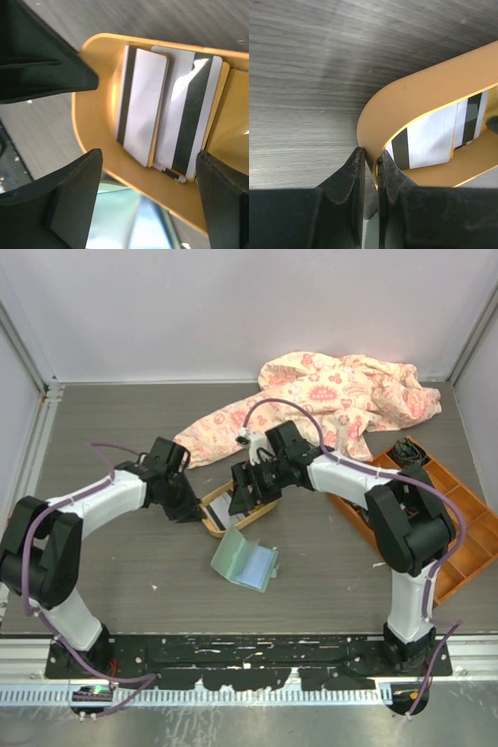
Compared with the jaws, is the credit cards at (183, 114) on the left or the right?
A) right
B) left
A
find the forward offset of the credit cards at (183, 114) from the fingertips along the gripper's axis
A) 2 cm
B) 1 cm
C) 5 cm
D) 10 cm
A
